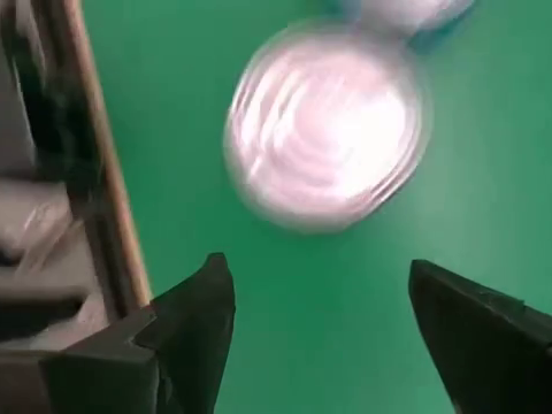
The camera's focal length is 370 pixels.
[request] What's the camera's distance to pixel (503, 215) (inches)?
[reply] 7.5 inches
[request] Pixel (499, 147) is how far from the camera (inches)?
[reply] 7.6 inches
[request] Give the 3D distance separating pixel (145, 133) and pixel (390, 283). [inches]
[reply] 6.0 inches
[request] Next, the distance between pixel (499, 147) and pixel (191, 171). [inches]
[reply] 6.5 inches
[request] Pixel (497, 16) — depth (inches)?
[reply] 7.9 inches
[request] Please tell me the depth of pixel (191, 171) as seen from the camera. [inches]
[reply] 7.9 inches
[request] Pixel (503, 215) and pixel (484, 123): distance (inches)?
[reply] 2.0 inches
